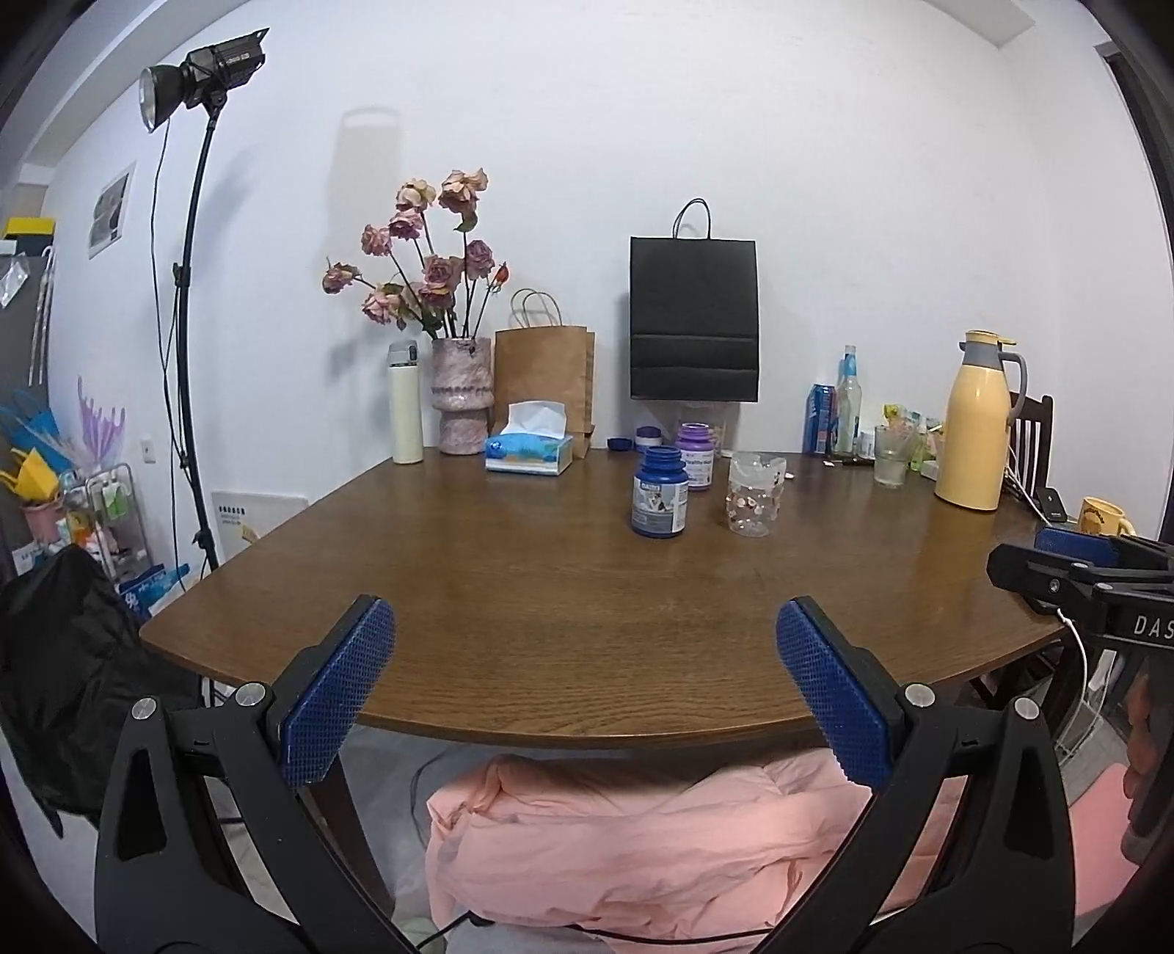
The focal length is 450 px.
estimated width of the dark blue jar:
6.3 cm
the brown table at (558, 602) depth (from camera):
37.3 cm
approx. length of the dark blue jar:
10.3 cm
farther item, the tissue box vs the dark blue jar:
the tissue box
